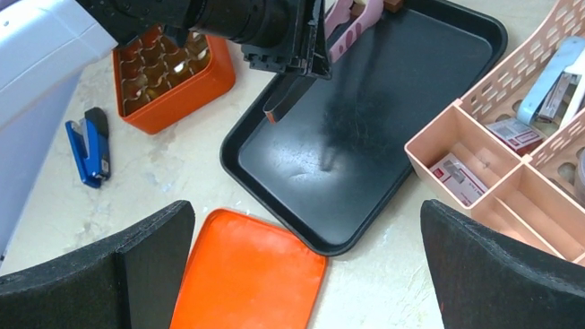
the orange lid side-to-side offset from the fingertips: Left: 6.8 centimeters.
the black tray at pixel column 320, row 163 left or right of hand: Right.
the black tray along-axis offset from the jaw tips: 23.6 centimeters.
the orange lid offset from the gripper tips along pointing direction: 11.7 centimeters.
